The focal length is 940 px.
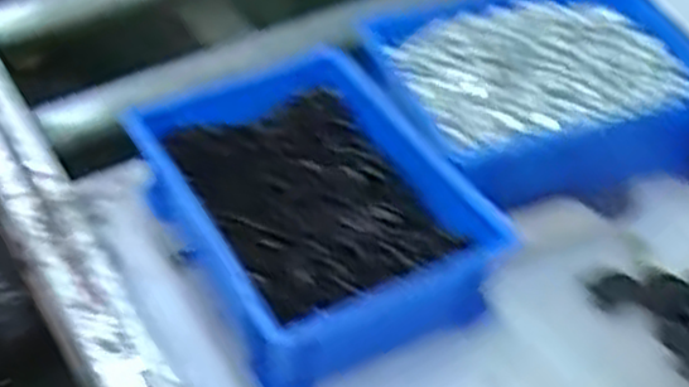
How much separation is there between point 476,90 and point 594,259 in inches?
5.00

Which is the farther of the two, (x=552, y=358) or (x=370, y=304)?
(x=552, y=358)

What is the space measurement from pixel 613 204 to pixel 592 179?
0.068ft

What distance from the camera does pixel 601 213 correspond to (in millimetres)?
592

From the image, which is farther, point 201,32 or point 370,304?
point 201,32

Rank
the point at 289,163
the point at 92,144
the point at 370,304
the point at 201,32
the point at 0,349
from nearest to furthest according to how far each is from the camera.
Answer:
the point at 370,304 < the point at 289,163 < the point at 92,144 < the point at 201,32 < the point at 0,349

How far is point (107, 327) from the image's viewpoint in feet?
1.68

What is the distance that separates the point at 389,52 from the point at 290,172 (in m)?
0.11

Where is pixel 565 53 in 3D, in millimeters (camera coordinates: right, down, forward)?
(139, -88, 631)

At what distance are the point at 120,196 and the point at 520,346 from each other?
0.26m

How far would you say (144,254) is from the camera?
0.56m

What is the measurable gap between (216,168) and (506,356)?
200 mm

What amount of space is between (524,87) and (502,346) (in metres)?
0.17

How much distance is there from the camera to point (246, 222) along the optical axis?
0.53 meters

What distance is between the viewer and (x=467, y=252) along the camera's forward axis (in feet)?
1.63

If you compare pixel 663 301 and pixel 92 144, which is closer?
pixel 663 301

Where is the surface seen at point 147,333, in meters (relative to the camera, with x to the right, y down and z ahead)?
(-0.112, 0.079, 0.521)

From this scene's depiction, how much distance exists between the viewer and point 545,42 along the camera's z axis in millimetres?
632

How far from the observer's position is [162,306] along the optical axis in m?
0.53

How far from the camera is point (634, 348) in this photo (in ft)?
1.73

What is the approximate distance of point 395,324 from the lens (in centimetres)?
49.5

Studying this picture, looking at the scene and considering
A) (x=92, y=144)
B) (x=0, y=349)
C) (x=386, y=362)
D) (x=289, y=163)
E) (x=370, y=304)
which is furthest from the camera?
(x=0, y=349)

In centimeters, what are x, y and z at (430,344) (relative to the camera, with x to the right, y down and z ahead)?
(4.7, 8.3, 52.2)
